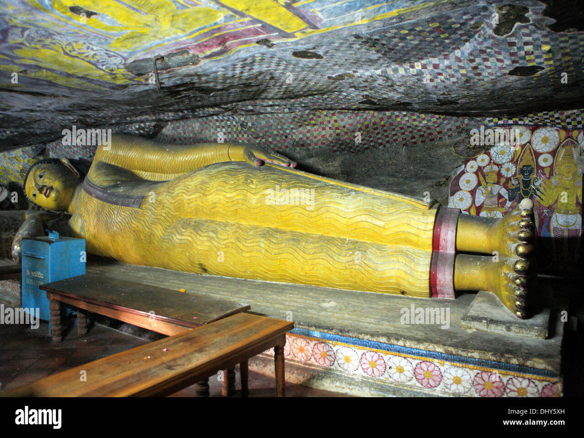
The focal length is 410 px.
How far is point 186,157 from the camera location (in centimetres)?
452

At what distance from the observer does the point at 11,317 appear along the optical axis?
13.2 ft

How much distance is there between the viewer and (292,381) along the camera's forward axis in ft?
8.09

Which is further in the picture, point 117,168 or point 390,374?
point 117,168

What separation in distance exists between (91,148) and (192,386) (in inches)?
213

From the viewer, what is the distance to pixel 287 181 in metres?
3.34

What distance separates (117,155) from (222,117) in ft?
4.52

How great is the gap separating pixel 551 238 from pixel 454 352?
255 cm

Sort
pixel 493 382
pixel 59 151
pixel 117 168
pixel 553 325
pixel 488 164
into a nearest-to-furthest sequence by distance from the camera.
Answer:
pixel 493 382, pixel 553 325, pixel 488 164, pixel 117 168, pixel 59 151

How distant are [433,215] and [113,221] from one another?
10.5 feet

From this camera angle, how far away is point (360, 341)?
7.43 feet

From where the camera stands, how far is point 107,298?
8.99 feet

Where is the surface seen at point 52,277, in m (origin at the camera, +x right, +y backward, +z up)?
(-2.05, -3.47, -0.50)

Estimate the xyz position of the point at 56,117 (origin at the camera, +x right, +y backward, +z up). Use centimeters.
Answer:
(-318, -548, 138)

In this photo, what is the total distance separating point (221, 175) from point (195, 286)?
101 cm

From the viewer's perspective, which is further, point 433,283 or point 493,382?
point 433,283

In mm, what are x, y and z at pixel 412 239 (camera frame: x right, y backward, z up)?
(829, -2789, -143)

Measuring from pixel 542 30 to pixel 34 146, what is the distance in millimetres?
7684

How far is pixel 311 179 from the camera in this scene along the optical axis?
130 inches

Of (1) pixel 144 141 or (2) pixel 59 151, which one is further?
(2) pixel 59 151

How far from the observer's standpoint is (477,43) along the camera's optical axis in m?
2.73

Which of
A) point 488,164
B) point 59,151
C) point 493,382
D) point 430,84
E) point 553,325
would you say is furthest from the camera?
point 59,151

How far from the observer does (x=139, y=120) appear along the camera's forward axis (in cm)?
573
